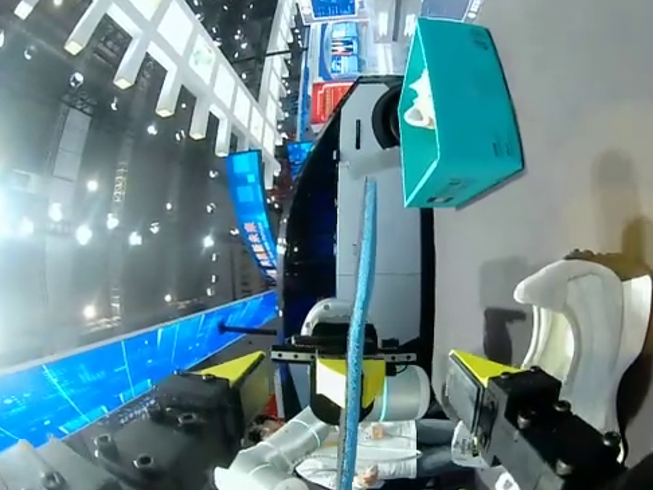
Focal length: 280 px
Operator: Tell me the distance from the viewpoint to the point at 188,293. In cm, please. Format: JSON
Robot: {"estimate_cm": 578.8}
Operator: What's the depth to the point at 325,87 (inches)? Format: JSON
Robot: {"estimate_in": 239.3}
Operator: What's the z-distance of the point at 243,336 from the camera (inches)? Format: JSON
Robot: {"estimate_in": 265.5}
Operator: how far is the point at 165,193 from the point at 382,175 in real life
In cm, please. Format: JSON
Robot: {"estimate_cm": 460.2}
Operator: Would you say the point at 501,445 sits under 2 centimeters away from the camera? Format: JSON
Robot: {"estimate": false}
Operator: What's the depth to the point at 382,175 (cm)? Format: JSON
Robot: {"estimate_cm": 269.2}
